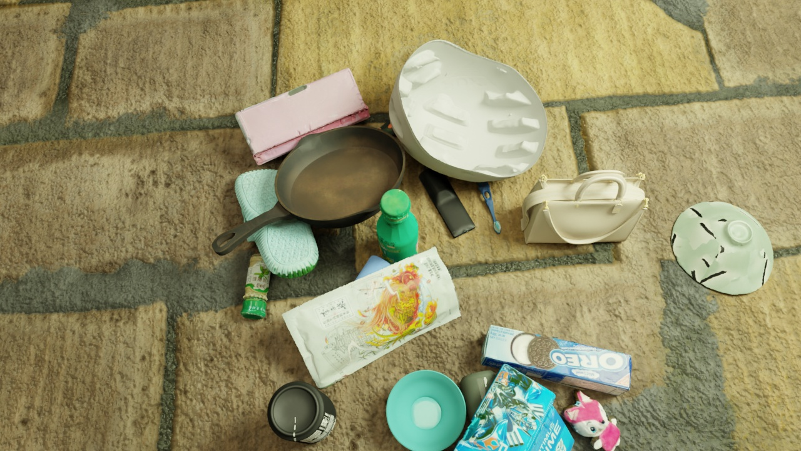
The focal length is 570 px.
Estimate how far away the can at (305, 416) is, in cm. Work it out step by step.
Edges: (267, 412), (336, 412)
Physical size: about 10.2 cm
Apparent size = 336 - 267 = 69 px
Distance from the camera = focal length * physical size / apparent size = 570 * 10.2 / 69 = 84.3 cm
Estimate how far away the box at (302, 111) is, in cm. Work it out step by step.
Edges: (245, 139), (359, 90)
Physical size: about 23.1 cm
Apparent size = sqrt((359 - 245)^2 + (139 - 90)^2) = 124 px
Distance from the camera = focal length * physical size / apparent size = 570 * 23.1 / 124 = 106.2 cm
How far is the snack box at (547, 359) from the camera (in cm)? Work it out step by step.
Edges: (483, 343), (631, 377)
Physical size: about 24.1 cm
Apparent size = sqrt((631 - 483)^2 + (377 - 343)^2) = 152 px
Distance from the camera = focal length * physical size / apparent size = 570 * 24.1 / 152 = 90.4 cm
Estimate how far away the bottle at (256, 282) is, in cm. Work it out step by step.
Edges: (259, 253), (250, 319)
Physical size: about 11.4 cm
Apparent size = sqrt((259 - 250)^2 + (319 - 253)^2) = 67 px
Distance from the camera = focal length * physical size / apparent size = 570 * 11.4 / 67 = 97.0 cm
